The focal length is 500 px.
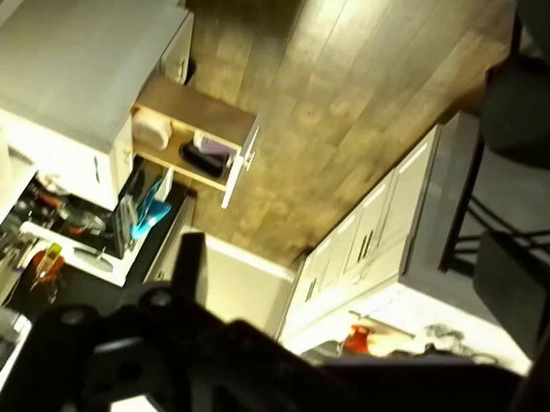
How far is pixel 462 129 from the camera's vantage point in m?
2.110

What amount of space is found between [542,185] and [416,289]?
2.286ft

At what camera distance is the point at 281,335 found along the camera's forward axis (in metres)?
3.793

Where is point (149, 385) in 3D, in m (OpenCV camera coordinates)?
(-0.029, 0.042, 0.115)

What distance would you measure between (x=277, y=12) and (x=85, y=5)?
2.393 feet

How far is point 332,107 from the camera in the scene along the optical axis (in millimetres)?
2409

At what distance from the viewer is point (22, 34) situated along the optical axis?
1675mm

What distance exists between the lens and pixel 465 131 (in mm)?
2108

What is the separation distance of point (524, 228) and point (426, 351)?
2.410 feet

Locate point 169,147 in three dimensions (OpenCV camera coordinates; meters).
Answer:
(-0.457, -0.253, 2.135)

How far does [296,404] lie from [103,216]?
7.519ft

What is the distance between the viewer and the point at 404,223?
2016 mm

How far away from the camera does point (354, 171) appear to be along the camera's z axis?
2828 mm

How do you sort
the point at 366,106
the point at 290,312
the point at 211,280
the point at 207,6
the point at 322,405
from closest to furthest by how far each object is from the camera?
the point at 322,405, the point at 207,6, the point at 366,106, the point at 290,312, the point at 211,280

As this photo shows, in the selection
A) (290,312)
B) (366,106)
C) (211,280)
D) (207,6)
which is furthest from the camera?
(211,280)

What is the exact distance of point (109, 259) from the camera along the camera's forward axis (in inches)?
109.03

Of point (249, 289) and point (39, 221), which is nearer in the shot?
point (39, 221)

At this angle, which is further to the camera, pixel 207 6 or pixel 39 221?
pixel 39 221

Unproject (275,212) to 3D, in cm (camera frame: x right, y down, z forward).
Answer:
(0.1, 4.4, 360.7)

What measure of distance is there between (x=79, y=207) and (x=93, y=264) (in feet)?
2.847

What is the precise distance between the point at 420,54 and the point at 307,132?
809mm

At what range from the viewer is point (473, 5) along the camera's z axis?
1723mm

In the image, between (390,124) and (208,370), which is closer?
(208,370)
